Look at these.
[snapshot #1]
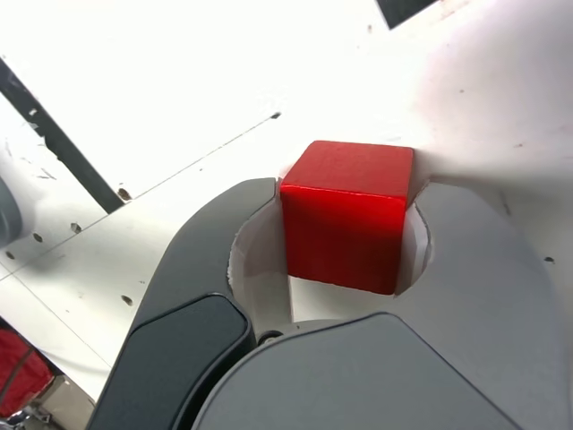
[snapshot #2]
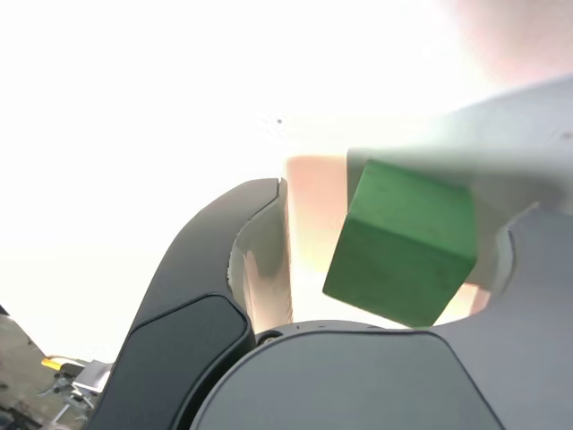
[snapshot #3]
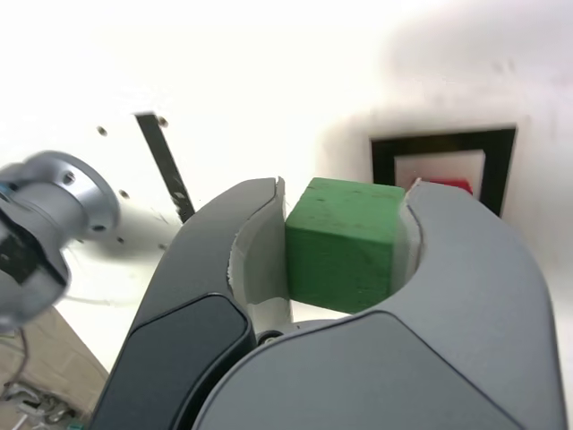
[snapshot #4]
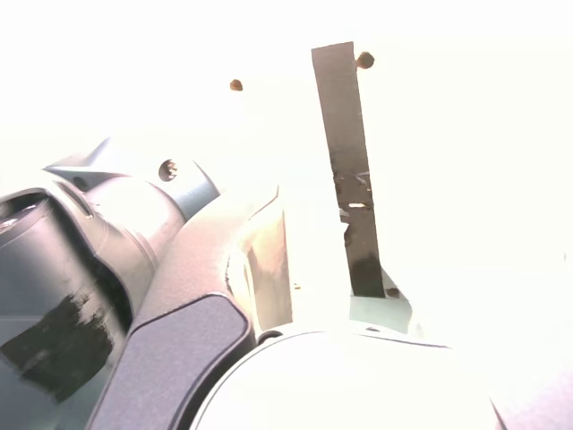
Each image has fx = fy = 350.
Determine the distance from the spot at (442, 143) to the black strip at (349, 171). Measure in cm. ~4.6 centimetres
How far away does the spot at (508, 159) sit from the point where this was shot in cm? ~15.4 centimetres
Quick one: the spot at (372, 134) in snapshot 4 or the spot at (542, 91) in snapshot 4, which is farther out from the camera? The spot at (372, 134) in snapshot 4
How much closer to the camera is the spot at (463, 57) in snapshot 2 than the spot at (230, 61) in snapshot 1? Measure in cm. 3.7 centimetres
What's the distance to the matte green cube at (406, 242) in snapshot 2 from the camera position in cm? ~10.3 centimetres
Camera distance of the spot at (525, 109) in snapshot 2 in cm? ~10.4 centimetres
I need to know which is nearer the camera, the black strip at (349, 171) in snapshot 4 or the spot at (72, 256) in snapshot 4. The spot at (72, 256) in snapshot 4
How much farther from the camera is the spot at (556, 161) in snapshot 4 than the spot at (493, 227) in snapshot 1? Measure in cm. 6.6 centimetres
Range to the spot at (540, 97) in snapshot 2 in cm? ~10.1 centimetres
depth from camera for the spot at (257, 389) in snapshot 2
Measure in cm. ~5.4 centimetres
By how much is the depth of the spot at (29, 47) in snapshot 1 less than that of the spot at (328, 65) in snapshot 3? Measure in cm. 6.9 centimetres
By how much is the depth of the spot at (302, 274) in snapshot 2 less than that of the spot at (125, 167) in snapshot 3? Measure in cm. 15.4 centimetres
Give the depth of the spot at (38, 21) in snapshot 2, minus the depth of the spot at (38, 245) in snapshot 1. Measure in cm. -12.1 centimetres
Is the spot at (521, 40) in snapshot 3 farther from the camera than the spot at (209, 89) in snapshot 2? Yes
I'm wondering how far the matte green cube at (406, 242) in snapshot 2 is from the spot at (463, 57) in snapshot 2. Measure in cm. ~5.7 centimetres
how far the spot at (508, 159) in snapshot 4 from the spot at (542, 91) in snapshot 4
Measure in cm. ~3.0 centimetres
